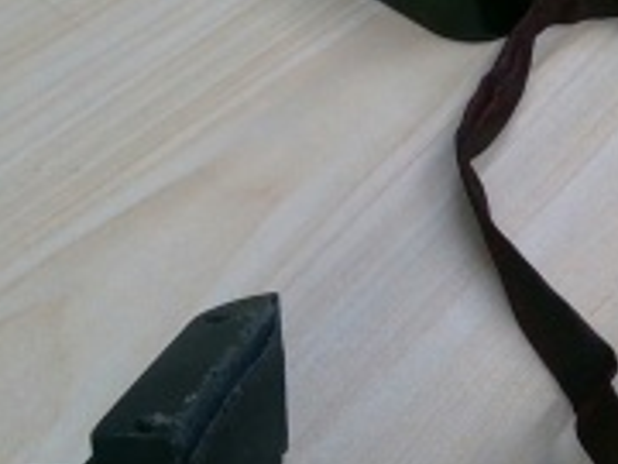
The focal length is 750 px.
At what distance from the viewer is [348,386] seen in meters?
0.152

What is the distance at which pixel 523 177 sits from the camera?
0.575ft

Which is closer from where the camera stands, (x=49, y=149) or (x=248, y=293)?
(x=248, y=293)

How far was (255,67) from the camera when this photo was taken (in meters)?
0.205

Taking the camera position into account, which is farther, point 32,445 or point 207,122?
point 207,122

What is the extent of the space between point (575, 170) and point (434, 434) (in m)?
0.075

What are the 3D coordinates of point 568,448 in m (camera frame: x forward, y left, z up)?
(0.138, -0.051, -0.043)

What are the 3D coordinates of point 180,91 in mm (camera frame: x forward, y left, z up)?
(203, 31, 35)

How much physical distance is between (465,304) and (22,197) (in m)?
0.107

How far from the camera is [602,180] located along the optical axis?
17.2cm

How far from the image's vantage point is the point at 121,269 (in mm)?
175

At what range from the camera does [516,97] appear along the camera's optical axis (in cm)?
18.6

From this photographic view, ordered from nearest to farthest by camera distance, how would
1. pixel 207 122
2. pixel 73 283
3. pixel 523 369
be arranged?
1. pixel 523 369
2. pixel 73 283
3. pixel 207 122

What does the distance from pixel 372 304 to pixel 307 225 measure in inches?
1.02

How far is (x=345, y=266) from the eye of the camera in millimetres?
168

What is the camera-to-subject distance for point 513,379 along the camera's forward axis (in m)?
0.147

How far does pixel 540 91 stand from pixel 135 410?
5.87 inches

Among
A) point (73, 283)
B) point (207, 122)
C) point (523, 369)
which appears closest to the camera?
point (523, 369)

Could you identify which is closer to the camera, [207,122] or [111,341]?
[111,341]

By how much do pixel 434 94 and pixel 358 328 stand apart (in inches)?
2.71

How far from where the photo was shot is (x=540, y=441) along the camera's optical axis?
139mm

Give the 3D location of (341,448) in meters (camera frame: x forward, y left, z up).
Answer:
(0.145, -0.007, -0.043)
